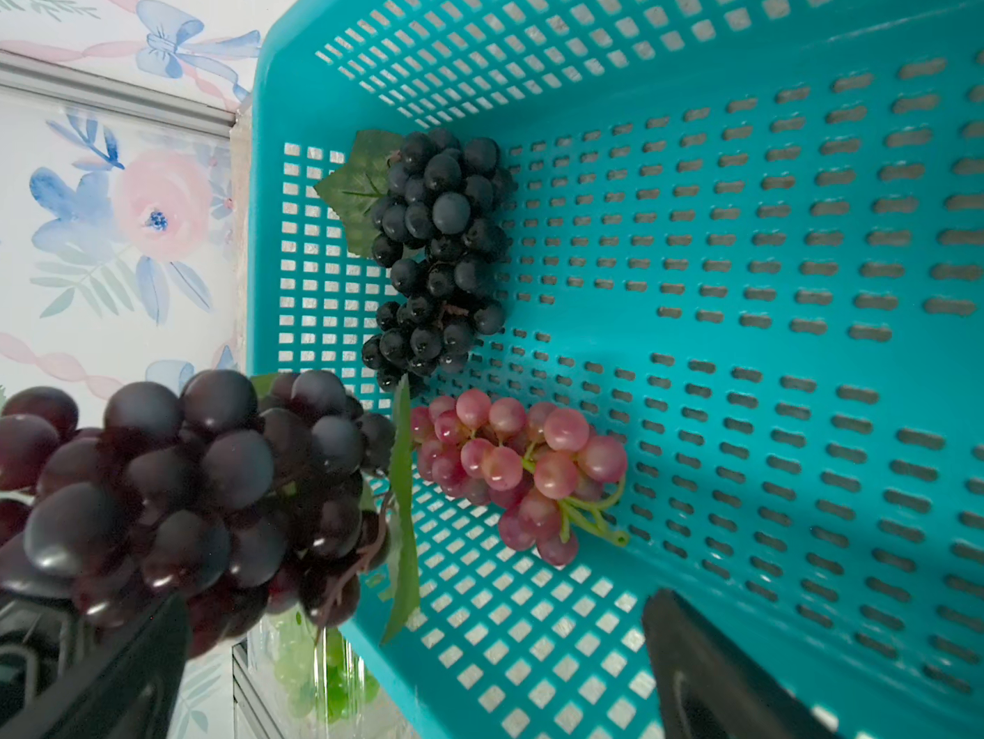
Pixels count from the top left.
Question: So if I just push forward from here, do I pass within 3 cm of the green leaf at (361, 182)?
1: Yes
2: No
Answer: 2: No

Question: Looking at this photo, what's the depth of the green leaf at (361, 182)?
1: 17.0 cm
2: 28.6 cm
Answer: 2: 28.6 cm

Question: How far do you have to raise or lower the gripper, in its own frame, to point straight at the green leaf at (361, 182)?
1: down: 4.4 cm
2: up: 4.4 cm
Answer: 2: up: 4.4 cm

